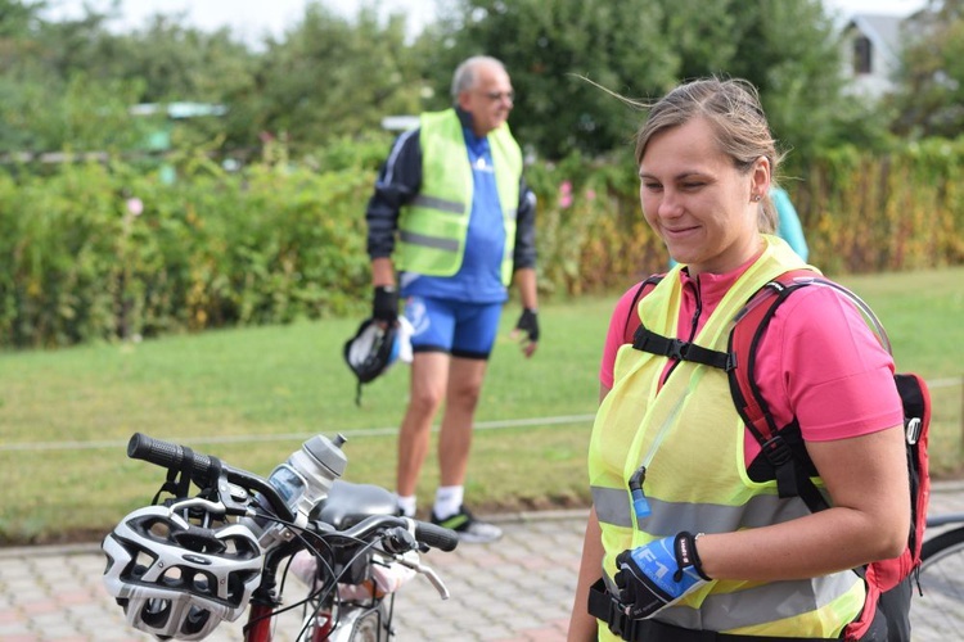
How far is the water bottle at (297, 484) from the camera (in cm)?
274.2
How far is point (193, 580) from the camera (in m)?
2.312
